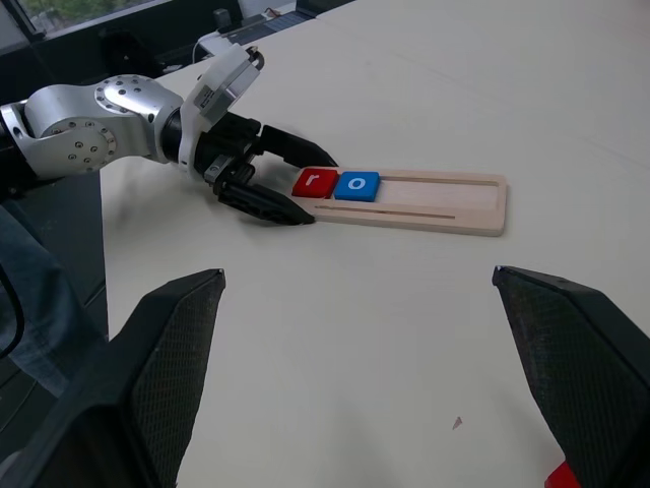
From where the picture was taken, the point at (x=447, y=441) is about 0.180m away.
From where the picture was taken, the point at (x=434, y=368) is about 0.206m away.
From where the picture was taken, the point at (x=484, y=224) is about 0.261m away.
From where the picture was taken, the point at (x=376, y=362) is about 0.215m away.
From where the picture was taken, the point at (x=340, y=149) is about 0.373m away.
